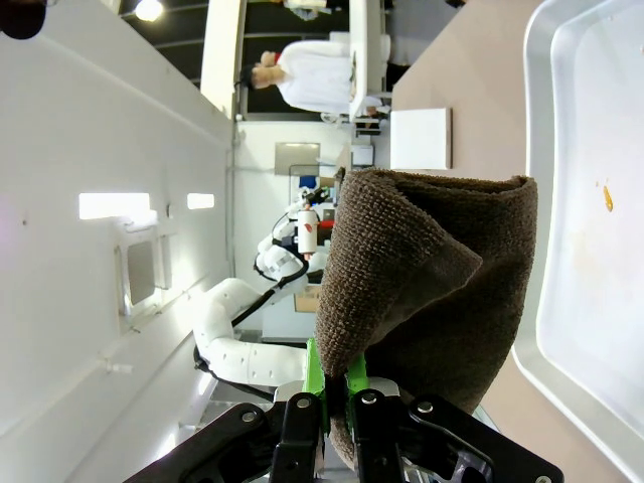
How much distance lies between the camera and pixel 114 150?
7.810 feet

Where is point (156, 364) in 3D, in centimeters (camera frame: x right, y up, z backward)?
(-152.8, -107.2, -304.5)

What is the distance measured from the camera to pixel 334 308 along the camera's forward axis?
12.4cm

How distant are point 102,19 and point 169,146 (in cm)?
161.4

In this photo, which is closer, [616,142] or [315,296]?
[616,142]

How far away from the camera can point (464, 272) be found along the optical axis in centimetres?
11.8

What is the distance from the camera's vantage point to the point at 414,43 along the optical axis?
3.186 m

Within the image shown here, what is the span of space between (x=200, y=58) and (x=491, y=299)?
597.2cm

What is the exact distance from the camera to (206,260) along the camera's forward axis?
15.180 ft

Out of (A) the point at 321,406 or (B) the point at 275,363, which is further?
(B) the point at 275,363

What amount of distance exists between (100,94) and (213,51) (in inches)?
136.97

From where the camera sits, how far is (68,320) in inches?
72.66

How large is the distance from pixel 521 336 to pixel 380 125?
198.70 inches

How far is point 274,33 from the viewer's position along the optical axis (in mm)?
5086

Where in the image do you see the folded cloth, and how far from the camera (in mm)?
(433,282), 120 mm

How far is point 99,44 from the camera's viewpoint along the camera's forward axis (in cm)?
195.2

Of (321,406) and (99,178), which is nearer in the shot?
(321,406)

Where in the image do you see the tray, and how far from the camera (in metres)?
(604, 302), 0.232 metres

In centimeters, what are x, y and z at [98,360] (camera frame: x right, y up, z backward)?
(-153.5, -76.9, -211.6)
